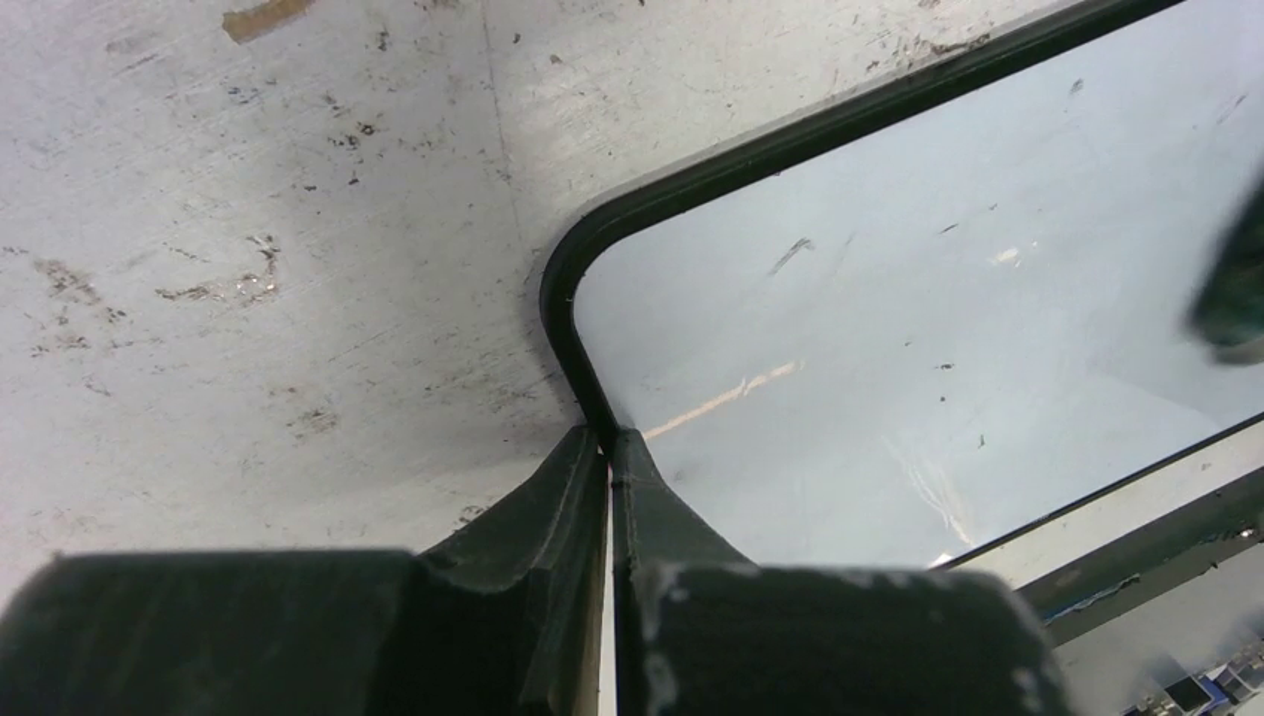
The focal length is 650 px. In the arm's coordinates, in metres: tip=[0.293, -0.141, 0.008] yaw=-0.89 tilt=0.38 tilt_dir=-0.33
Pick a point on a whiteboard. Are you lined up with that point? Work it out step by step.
Whiteboard: at (898, 358)
Spot straight below the gripper: (604, 434)
Gap right in the image ≈ 0.078 m
Gap up in the image ≈ 0.005 m
Image right, in the arm's axes = (cos(yaw), sin(yaw)) = (cos(-0.89), sin(-0.89)) = (0.629, -0.777)
Image up, in the arm's axes = (-sin(yaw), cos(yaw)) = (0.777, 0.629)
Move = gap right × image right + gap up × image up = 0.078 × (0.629, -0.777) + 0.005 × (0.777, 0.629) = (0.053, -0.057) m
Goal = tip + move = (0.293, -0.141) + (0.053, -0.057) = (0.346, -0.198) m
Length of the move = √(0.053² + (-0.057)²) = 0.078 m
Lined up (within 0.02 m)? 0.078 ≥ 0.02, so no
